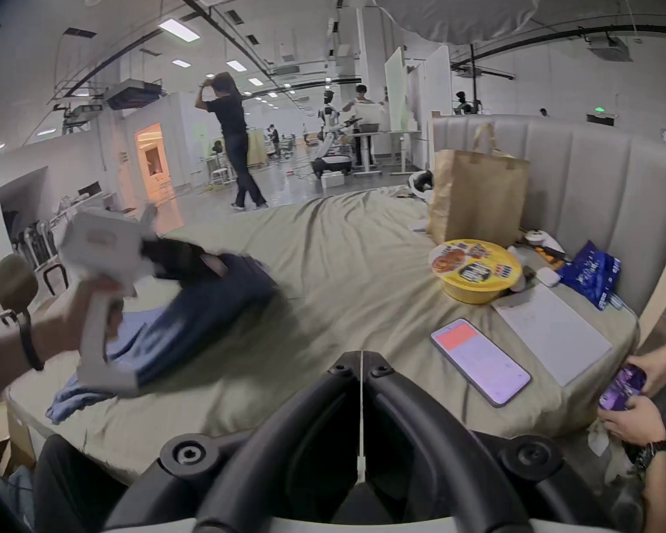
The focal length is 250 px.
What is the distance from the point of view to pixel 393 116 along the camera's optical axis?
12.396ft

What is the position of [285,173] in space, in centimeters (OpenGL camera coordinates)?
(-110.3, 205.9, -519.7)

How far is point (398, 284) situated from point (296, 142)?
6.96 metres

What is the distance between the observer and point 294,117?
6160 mm

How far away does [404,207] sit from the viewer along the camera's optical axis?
87.5cm

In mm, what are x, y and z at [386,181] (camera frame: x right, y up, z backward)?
(767, 1234, -3365)

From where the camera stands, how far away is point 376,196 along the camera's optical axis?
105.3 centimetres

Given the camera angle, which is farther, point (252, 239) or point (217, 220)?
point (217, 220)

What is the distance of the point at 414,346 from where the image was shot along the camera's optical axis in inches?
13.94

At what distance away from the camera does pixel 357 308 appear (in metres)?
0.45

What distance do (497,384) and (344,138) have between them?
4.67 m

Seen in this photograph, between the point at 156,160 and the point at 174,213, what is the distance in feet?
10.86

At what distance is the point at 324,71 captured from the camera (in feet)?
18.67

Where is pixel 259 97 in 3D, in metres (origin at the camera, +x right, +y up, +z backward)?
(-2.240, 4.740, -5.796)

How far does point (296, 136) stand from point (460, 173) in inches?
274.67

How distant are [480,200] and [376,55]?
618.0 centimetres

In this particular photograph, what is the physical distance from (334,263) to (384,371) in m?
0.52

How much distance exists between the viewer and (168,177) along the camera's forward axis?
19.436 feet

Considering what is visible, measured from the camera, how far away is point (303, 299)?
1.643 feet

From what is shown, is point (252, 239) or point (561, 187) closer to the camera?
point (561, 187)

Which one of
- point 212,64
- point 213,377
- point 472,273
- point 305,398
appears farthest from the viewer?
point 212,64

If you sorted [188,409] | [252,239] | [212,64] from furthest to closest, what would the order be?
[212,64] → [252,239] → [188,409]

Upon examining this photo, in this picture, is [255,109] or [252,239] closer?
[252,239]
